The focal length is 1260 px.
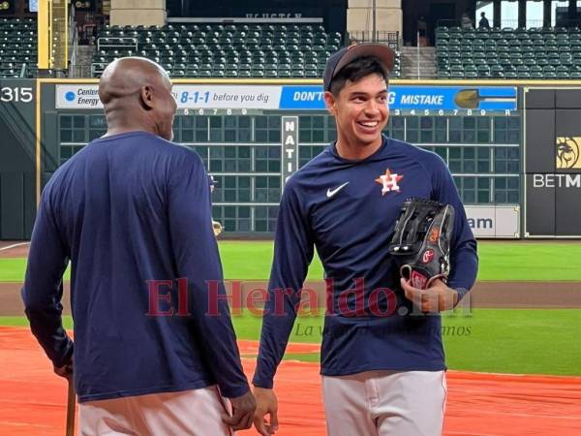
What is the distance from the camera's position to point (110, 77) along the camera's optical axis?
4.04m

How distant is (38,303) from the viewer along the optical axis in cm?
414

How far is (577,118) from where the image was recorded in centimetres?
3522

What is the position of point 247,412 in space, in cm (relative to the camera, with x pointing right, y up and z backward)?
(-13, -60, -393)

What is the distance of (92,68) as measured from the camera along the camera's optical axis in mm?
38594

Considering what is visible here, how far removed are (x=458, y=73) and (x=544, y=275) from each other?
1580cm

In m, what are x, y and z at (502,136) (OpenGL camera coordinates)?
(5.86, 2.27, -35.00)

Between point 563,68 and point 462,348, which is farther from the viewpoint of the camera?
point 563,68

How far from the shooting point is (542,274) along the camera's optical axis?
24.2 metres

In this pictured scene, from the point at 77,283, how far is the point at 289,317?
2.92 feet

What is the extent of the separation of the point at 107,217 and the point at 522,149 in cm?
3203

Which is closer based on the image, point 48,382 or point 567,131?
point 48,382

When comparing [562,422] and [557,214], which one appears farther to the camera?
[557,214]

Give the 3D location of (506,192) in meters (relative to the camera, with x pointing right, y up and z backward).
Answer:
(6.00, 0.71, -35.00)

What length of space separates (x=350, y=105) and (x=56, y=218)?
1140mm

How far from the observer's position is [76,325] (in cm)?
395

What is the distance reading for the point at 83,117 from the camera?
3509 centimetres

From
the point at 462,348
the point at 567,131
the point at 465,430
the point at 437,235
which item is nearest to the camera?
the point at 437,235

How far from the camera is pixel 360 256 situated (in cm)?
434

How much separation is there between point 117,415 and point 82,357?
0.70 feet

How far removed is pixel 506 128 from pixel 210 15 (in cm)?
1540

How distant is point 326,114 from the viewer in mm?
35031

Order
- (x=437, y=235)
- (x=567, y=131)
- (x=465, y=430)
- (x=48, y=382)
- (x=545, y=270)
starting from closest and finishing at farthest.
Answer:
(x=437, y=235)
(x=465, y=430)
(x=48, y=382)
(x=545, y=270)
(x=567, y=131)
